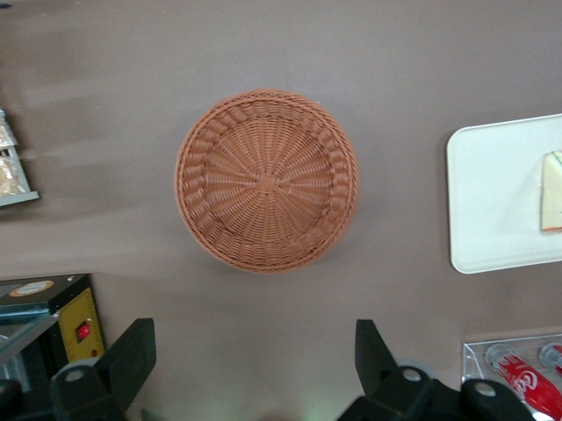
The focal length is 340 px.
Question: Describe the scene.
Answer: A round, empty wicker basket sits in the middle of a plain grey-brown surface, with a white tray holding a pale, bread-like item to its right. Red-labelled bottles lie in a clear container at the lower right, and a black and yellow machine with a red switch is at the lower left. Packaged items are partly visible at the left edge, and black gripper fingers reach in from the bottom.

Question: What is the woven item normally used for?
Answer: Holding or serving food

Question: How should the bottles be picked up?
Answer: Grip one bottle gently but firmly around its body and lift it straight out without squeezing or shaking it.

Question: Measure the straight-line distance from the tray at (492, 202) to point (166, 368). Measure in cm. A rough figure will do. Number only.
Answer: 69

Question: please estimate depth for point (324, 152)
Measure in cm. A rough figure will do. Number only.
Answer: 57

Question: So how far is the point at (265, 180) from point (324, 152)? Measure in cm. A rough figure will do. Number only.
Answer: 11

